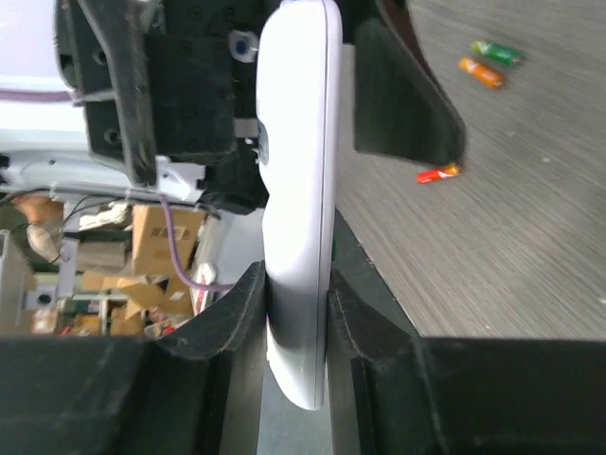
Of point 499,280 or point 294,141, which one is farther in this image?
point 499,280

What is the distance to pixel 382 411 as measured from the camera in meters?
0.055

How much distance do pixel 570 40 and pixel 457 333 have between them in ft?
0.717

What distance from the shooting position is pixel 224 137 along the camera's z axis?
0.169 m

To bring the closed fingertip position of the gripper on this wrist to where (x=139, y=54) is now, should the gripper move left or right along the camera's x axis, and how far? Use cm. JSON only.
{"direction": "left", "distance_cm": 4.6}

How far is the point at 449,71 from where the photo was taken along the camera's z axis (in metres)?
0.321

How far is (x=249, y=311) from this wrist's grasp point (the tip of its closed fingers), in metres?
0.056

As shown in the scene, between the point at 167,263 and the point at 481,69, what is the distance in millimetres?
884

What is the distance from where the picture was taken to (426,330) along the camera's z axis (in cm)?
32.0

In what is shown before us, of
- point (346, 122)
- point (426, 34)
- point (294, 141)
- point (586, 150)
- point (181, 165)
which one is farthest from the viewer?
point (346, 122)

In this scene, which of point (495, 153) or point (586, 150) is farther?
point (495, 153)

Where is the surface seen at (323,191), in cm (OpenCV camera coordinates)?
(0.5, -0.9, 9.7)

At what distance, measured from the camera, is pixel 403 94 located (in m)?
0.138

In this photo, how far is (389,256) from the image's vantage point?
36.7 cm

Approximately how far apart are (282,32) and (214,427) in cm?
8.4

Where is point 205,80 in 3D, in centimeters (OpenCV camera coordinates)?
(-4.3, -6.4, 16.0)

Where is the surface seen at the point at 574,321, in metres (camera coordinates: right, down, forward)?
(0.165, 0.058, 0.224)

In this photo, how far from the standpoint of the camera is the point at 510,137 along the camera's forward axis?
26.8 cm

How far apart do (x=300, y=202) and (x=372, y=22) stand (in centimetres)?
9.8

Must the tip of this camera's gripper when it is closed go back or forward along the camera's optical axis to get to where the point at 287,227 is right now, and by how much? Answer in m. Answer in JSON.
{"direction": "back", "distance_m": 0.047}

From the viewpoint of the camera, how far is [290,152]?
0.094 meters

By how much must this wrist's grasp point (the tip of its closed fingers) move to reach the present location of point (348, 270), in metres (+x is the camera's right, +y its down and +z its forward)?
(0.053, 0.031, 0.271)

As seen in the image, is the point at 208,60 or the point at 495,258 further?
the point at 495,258

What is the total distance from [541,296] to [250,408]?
22.6 cm

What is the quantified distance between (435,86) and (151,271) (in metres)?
0.988

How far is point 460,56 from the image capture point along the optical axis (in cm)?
31.1

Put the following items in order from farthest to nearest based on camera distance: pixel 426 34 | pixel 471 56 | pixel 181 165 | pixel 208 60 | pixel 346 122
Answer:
pixel 346 122 → pixel 181 165 → pixel 426 34 → pixel 471 56 → pixel 208 60
